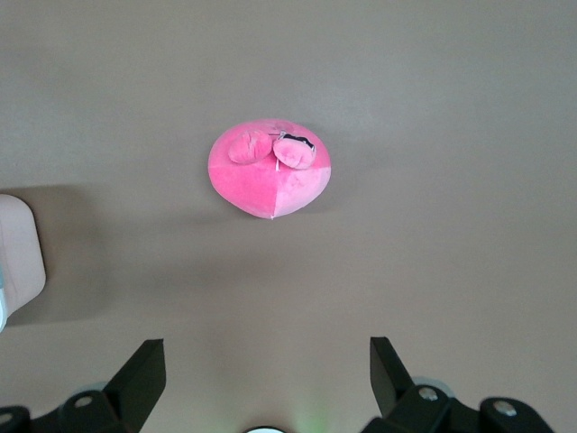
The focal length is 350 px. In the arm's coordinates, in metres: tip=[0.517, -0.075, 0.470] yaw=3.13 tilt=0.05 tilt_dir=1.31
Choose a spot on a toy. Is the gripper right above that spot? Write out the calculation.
Toy: at (270, 171)
Spot straight below the gripper: (285, 209)
Offset right in the picture ≈ -0.015 m
Offset up in the picture ≈ 0.072 m
Picture right, in the arm's axes = (cos(yaw), sin(yaw)) = (cos(3.13), sin(3.13)) = (-1.000, 0.012)
Picture up, in the arm's axes = (-sin(yaw), cos(yaw)) = (-0.012, -1.000)
Move = offset right × picture right + offset up × picture up = -0.015 × (-1.000, 0.012) + 0.072 × (-0.012, -1.000) = (0.014, -0.072) m
Goal = tip + move = (0.517, -0.075) + (0.014, -0.072) = (0.531, -0.147) m
Length of the move = √(0.014² + (-0.072)²) = 0.073 m
Lined up (within 0.02 m)? 0.073 ≥ 0.02, so no
